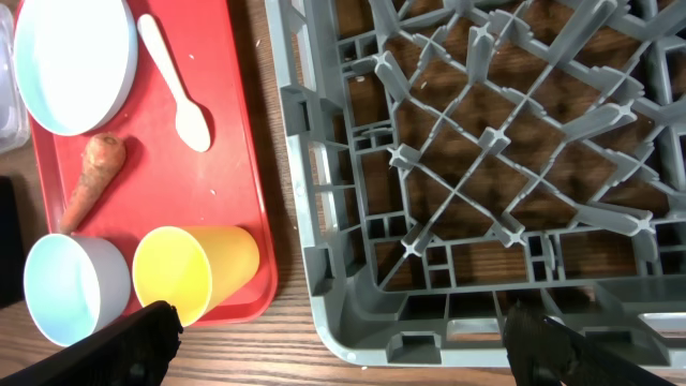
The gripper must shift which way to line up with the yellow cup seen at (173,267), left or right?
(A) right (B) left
(B)
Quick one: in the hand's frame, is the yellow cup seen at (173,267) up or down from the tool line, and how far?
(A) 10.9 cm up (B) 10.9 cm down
(B)
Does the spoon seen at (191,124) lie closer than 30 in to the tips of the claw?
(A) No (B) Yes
(B)
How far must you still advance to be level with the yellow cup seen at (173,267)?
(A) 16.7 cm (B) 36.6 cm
(A)
